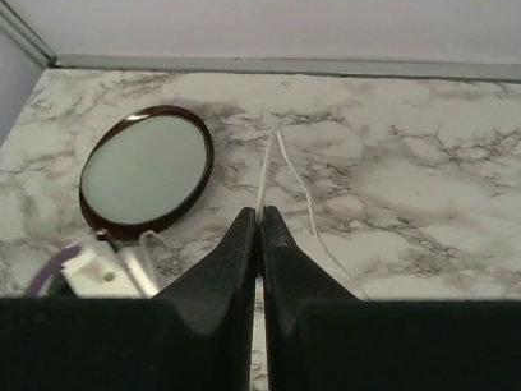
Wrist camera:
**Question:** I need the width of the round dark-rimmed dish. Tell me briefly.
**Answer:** Approximately 20.2 centimeters.

